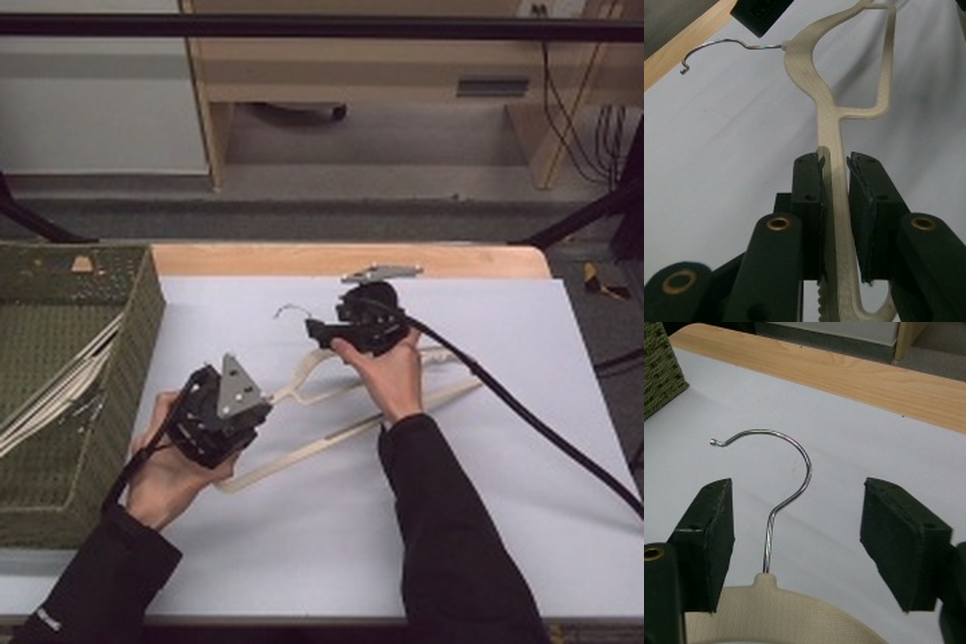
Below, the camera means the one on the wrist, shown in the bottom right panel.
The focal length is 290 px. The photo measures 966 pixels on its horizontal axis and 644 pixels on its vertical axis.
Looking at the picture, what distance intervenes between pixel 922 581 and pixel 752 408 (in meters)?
0.247

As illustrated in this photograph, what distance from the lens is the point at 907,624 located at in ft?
0.536

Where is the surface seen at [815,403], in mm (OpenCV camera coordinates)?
(9, -77, 282)

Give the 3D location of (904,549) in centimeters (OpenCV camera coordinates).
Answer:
(2.6, 1.7, 7.9)

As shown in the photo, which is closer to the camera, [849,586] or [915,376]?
[849,586]

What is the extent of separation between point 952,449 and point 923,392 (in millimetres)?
101

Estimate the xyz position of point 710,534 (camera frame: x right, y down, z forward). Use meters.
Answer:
(-0.024, 0.013, 0.073)

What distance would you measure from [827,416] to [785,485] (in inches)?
3.26

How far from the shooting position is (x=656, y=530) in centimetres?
21.0

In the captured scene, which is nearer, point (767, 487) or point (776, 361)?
point (767, 487)

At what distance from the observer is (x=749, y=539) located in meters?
0.200

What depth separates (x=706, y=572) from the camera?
0.070 m

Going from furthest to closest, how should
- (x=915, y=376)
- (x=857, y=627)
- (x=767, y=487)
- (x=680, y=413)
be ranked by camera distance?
(x=915, y=376)
(x=680, y=413)
(x=767, y=487)
(x=857, y=627)

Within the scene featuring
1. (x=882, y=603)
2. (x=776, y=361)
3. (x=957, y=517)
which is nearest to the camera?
(x=882, y=603)

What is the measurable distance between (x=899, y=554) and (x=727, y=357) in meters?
0.383

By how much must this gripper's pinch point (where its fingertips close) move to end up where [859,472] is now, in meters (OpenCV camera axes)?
(0.044, -0.014, 0.116)

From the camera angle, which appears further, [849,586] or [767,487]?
[767,487]

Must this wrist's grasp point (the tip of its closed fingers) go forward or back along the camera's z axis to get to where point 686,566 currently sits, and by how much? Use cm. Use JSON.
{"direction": "back", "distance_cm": 4.4}

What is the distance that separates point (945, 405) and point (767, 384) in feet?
0.578

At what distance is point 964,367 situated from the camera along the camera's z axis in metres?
1.285

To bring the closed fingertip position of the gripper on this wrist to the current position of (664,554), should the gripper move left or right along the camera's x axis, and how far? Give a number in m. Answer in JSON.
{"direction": "left", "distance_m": 0.029}

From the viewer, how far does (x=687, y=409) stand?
29.7 cm

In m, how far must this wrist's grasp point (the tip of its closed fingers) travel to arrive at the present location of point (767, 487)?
0.117

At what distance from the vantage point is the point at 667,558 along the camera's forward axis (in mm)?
63

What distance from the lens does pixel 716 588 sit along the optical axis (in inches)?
3.01

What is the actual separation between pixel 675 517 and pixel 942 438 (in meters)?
0.219

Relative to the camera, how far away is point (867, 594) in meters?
0.174
